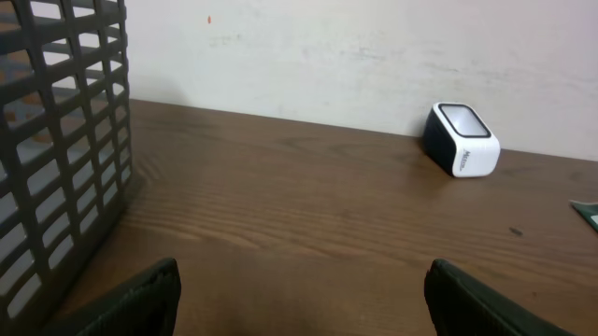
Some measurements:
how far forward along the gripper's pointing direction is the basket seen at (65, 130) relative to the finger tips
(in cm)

The forward offset of the basket seen at (65, 130) from the gripper's fingertips along the gripper's pointing direction is 13.6 cm.

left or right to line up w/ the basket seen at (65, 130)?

Relative to my fingers, the basket seen at (65, 130) is on my left.

